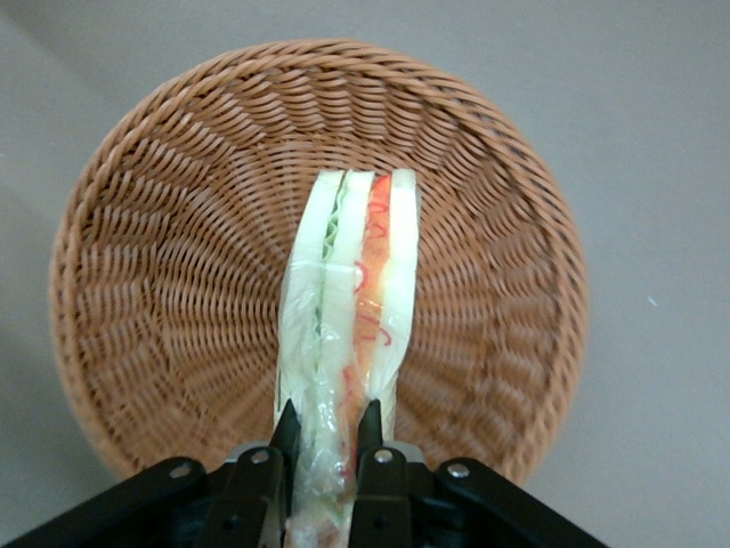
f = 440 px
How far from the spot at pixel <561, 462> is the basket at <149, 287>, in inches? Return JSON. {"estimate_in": 11.8}
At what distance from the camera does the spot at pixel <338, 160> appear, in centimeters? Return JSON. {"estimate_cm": 26.8}
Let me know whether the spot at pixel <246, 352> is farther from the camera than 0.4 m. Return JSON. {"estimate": false}
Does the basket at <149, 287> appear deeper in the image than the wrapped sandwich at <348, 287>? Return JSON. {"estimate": true}
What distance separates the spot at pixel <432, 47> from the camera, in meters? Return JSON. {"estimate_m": 0.270}
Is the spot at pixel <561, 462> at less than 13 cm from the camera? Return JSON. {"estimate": false}
